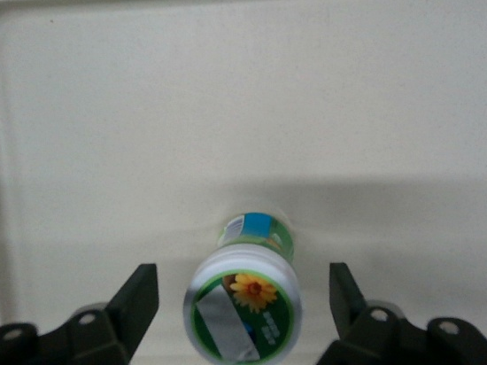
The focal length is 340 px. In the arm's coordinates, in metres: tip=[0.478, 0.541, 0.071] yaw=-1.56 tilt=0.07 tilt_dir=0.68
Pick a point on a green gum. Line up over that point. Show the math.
Green gum: pixel (243, 299)
Where the gripper would land: (244, 270)
Error right in the picture ≈ 0.000 m
Error up in the picture ≈ -0.011 m
Picture right, in the arm's axes = (cos(yaw), sin(yaw)) = (cos(-1.56), sin(-1.56)) = (0.011, -1.000)
Picture up, in the arm's axes = (-sin(yaw), cos(yaw)) = (1.000, 0.011)
Move = error right × picture right + error up × picture up = 0.000 × (0.011, -1.000) + (-0.011) × (1.000, 0.011) = (-0.011, 0.000) m
New position = tip + move = (0.478, 0.541) + (-0.011, 0.000) = (0.467, 0.541) m
Distance to move = √((-0.011)² + 0.000²) = 0.011 m
Lined up to begin with (within 0.02 m)? 0.011 < 0.02, so yes
